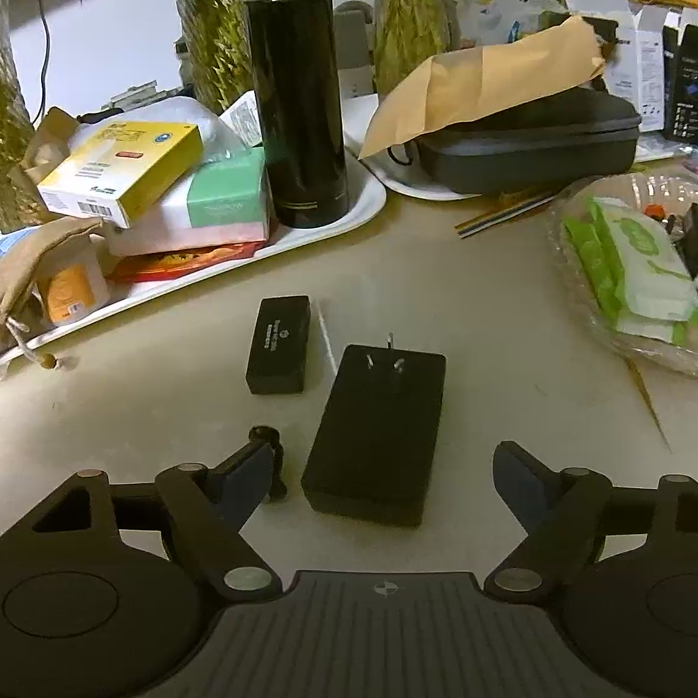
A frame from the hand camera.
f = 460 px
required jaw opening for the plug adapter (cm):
5.5
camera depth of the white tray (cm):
37.9
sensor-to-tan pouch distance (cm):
24.3
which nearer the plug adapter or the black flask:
plug adapter
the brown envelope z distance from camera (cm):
29.8
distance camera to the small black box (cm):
26.5
